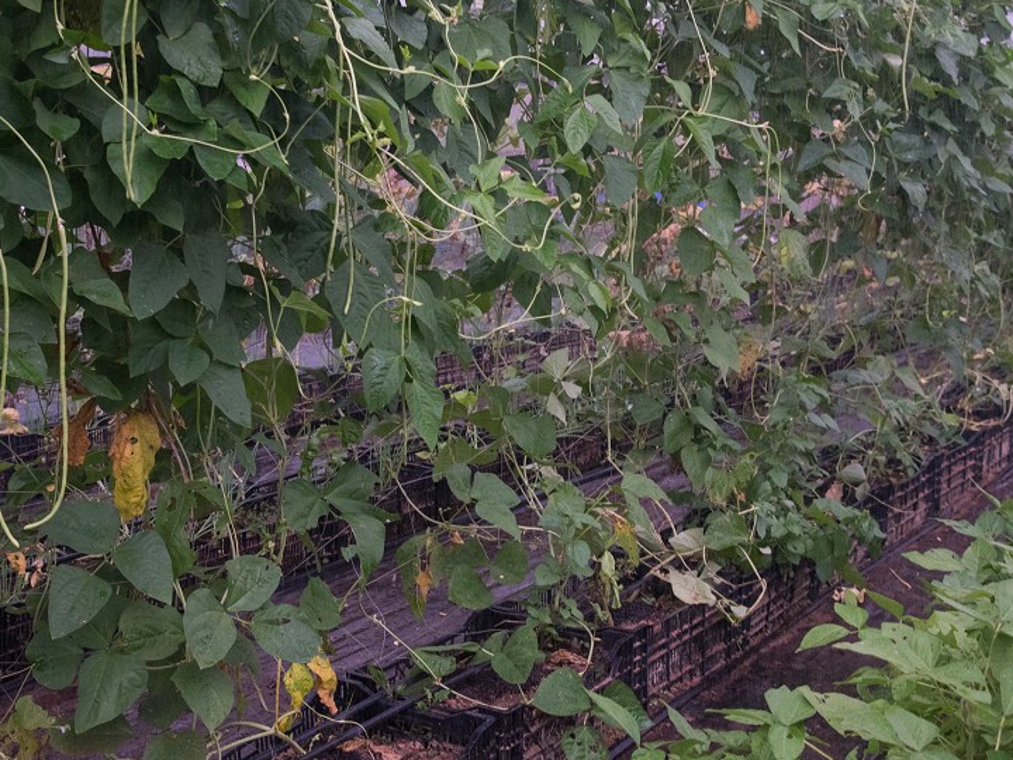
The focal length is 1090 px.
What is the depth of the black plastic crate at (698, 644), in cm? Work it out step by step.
Edges: (621, 680), (780, 591)
Actual size ≈ 37.1 cm
Size in the image = sqrt((780 - 621)^2 + (680 - 591)^2) = 182 px
Distance = focal length * actual size / size in the image = 1090 * 37.1 / 182 = 222.2 cm
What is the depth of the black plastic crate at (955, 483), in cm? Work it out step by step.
Edges: (973, 442), (944, 515)
Actual size ≈ 25.7 cm
Size in the image = sqrt((973 - 944)^2 + (515 - 442)^2) = 79 px
Distance = focal length * actual size / size in the image = 1090 * 25.7 / 79 = 354.6 cm
